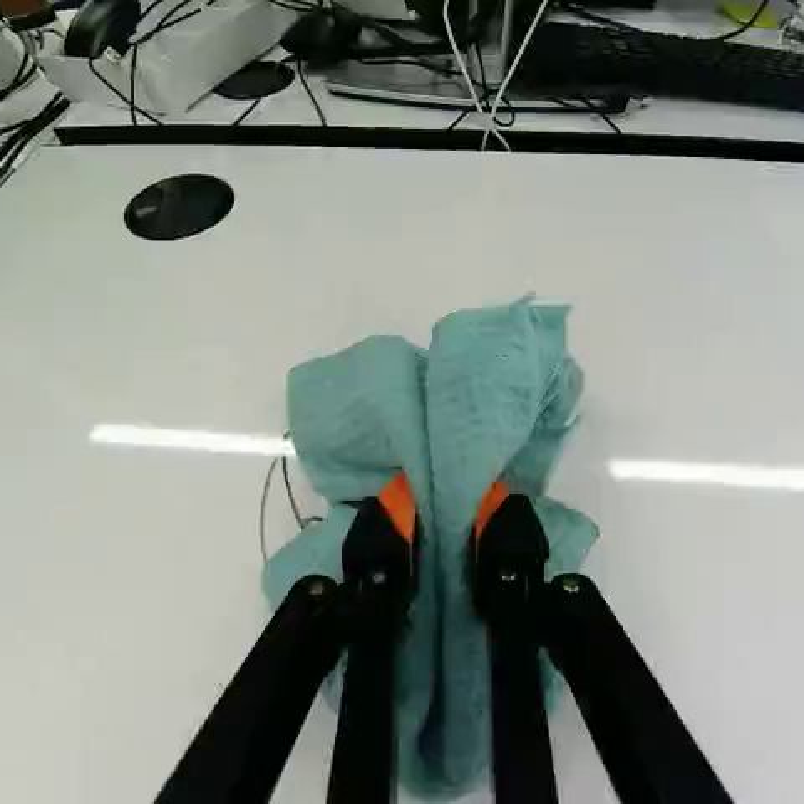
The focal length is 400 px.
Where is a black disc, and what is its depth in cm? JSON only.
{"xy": [180, 208], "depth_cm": 32.7}
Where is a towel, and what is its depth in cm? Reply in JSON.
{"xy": [505, 369], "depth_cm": 16.4}
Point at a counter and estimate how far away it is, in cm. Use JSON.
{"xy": [764, 344], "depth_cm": 26.4}
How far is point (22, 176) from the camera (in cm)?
34.9
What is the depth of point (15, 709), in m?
0.160
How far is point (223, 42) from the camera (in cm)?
40.4
